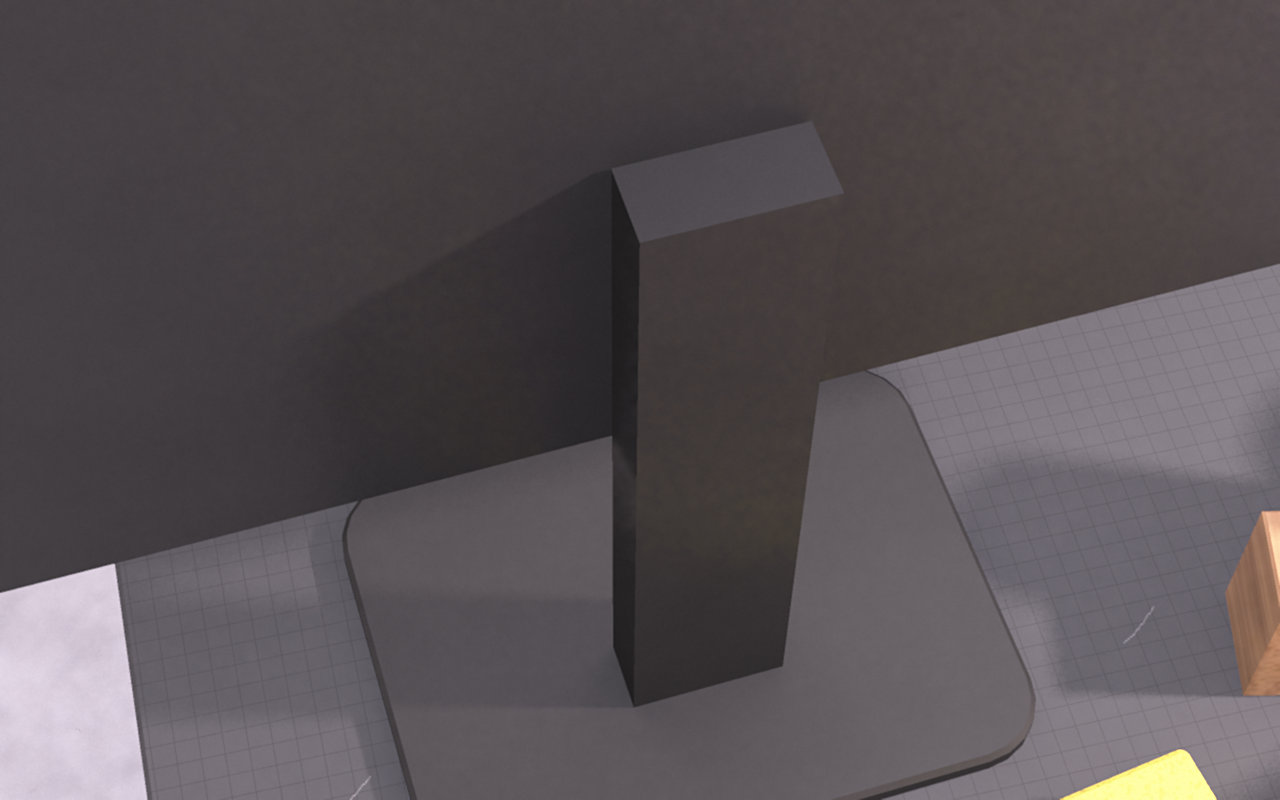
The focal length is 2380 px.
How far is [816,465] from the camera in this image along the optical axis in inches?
34.76

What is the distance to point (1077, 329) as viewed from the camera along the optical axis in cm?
93.0

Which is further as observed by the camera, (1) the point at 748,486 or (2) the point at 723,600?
(2) the point at 723,600

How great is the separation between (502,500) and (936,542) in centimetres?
15.9

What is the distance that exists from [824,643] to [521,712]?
11.0 cm

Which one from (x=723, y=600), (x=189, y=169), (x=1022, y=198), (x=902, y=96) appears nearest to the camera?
(x=189, y=169)

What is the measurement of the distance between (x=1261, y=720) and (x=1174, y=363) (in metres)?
0.15

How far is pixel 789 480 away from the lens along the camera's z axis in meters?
0.73

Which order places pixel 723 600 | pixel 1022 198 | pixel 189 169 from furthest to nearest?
pixel 723 600
pixel 1022 198
pixel 189 169

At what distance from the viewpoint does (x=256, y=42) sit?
0.54 m

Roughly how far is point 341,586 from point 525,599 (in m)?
0.07

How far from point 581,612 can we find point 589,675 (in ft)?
0.08

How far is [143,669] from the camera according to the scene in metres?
0.85

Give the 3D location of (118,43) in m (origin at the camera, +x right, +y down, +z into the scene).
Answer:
(-0.115, -0.079, 0.527)

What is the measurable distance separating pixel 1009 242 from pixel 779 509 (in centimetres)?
11.1

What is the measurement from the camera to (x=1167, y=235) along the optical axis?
72.9 centimetres

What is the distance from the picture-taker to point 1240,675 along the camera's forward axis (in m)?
0.85

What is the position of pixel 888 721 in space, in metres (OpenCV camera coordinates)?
(0.086, 0.112, 0.826)

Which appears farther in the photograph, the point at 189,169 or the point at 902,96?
the point at 902,96

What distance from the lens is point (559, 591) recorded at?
85.3cm

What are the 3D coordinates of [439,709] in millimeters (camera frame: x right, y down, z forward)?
(-70, 108, 828)

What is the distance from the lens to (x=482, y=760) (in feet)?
2.68

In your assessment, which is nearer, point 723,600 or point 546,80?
point 546,80
